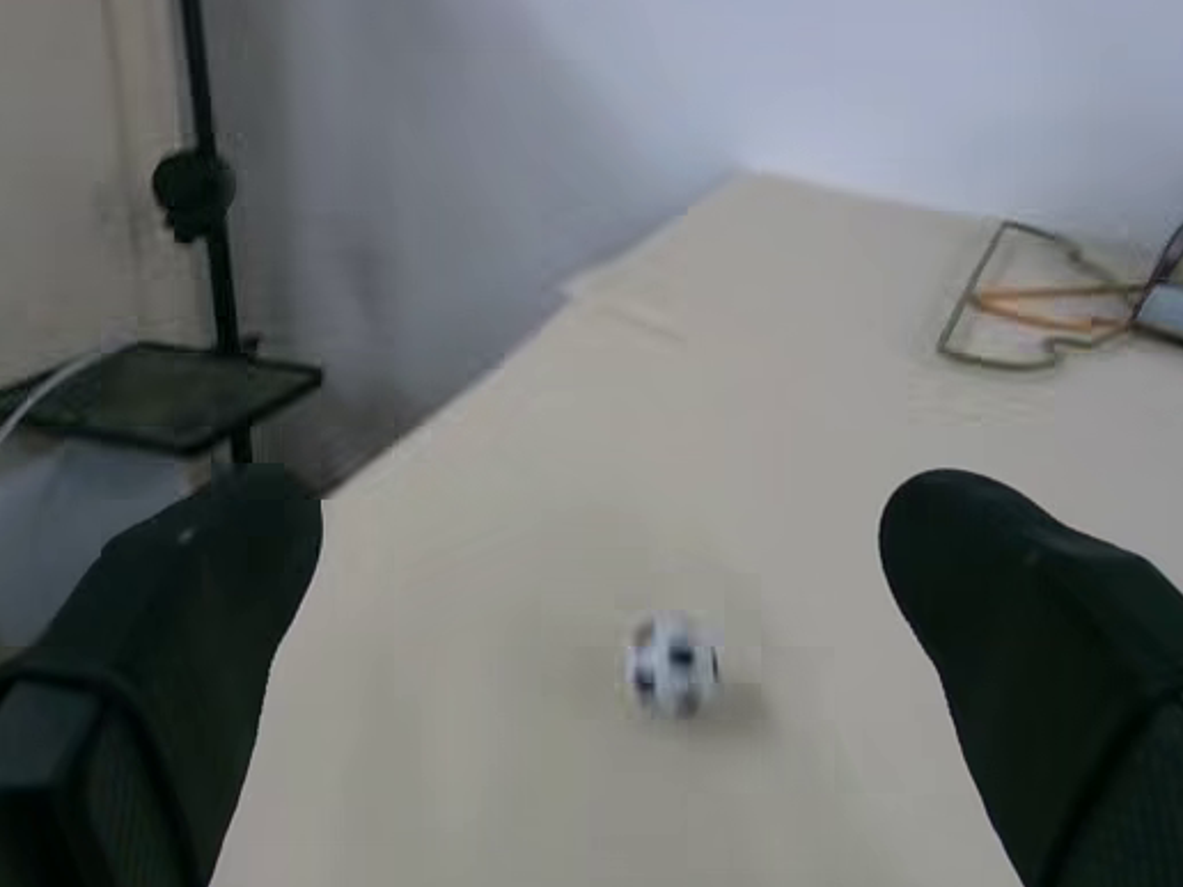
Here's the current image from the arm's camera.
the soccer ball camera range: 21 cm
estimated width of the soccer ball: 2 cm
